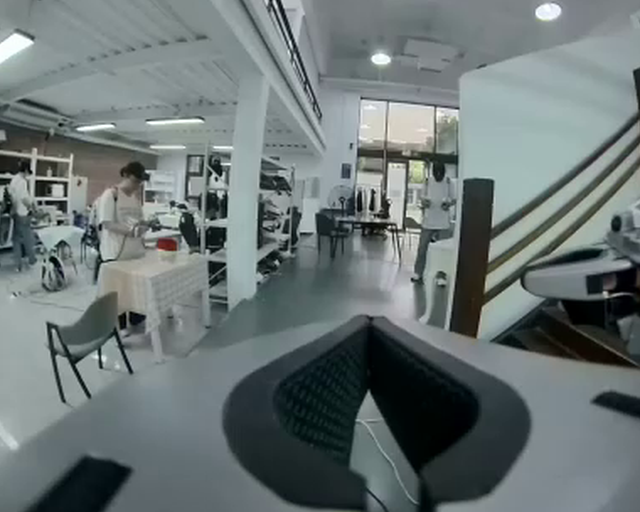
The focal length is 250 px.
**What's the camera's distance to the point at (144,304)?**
182.3 centimeters

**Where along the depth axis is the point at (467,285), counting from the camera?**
145.3 centimeters

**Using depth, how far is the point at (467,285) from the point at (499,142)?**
97.9 centimeters

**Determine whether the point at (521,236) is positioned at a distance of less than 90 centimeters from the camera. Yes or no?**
no

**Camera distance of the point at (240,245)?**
259.3 centimeters

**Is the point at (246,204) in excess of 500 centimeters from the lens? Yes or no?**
no

